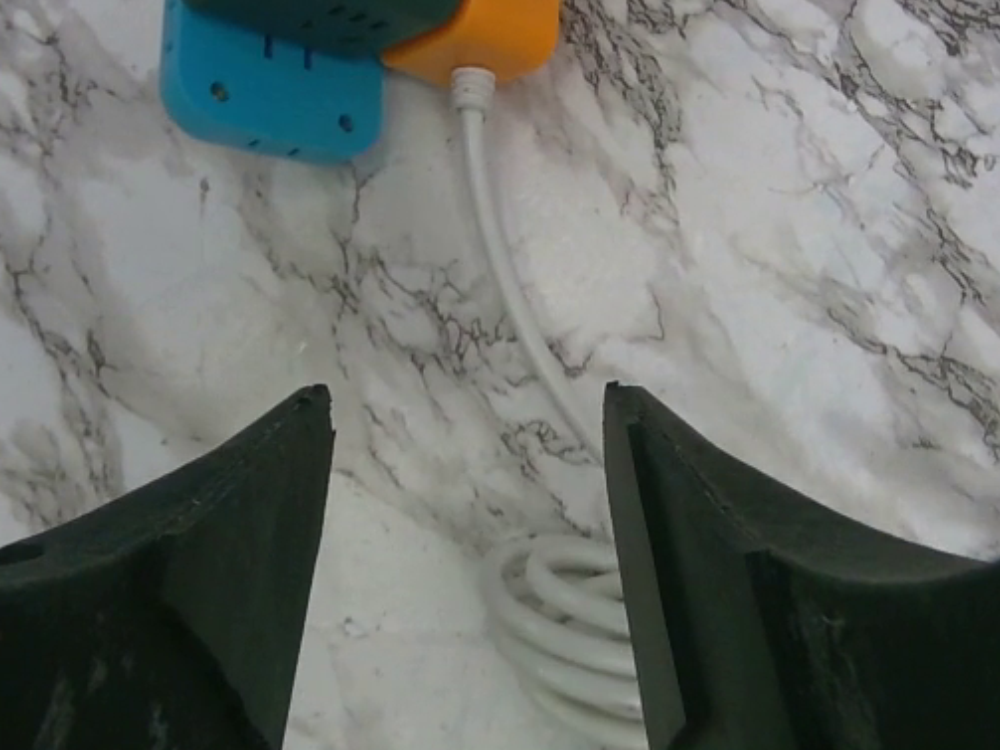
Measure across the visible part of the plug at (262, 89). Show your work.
True size ≈ 6.7 cm
Edge pixels: (161, 51), (379, 134)
Apparent size = √((379 − 161)² + (134 − 51)²) = 233 px
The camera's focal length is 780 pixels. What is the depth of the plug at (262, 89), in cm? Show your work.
Depth = focal length × true size ÷ apparent size = 780 × 6.7 ÷ 233 = 22.4 cm
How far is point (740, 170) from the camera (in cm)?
24.6
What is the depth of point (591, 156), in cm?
25.2
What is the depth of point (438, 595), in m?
0.247
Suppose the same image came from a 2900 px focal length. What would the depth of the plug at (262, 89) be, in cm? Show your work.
Depth = focal length × true size ÷ apparent size = 2900 × 6.7 ÷ 233 = 83.4 cm
